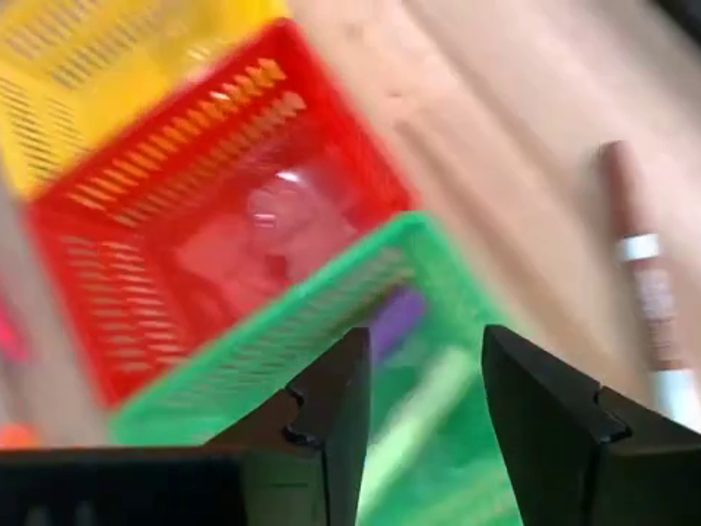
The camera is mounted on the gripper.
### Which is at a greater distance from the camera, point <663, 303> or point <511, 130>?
point <511, 130>

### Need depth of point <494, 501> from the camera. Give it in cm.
The depth is 16.8 centimeters.

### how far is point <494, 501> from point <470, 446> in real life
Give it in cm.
approx 3.8 centimeters

